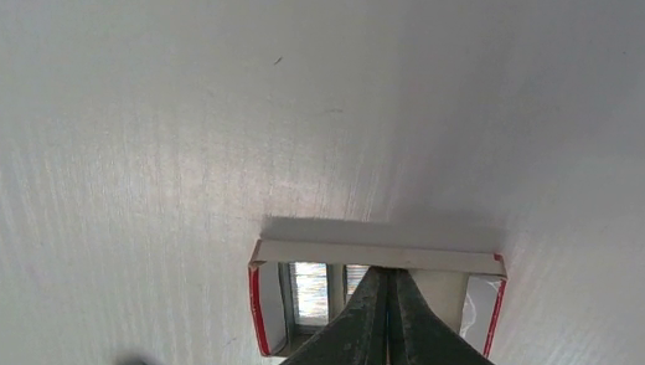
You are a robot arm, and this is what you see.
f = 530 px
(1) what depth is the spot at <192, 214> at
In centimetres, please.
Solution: About 15.0 centimetres
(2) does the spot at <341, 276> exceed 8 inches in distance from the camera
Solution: No
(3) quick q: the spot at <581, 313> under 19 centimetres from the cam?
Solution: Yes
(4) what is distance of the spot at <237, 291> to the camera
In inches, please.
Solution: About 6.4 inches
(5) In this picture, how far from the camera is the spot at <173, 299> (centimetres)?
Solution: About 16.8 centimetres
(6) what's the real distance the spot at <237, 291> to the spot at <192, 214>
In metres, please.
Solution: About 0.028 metres
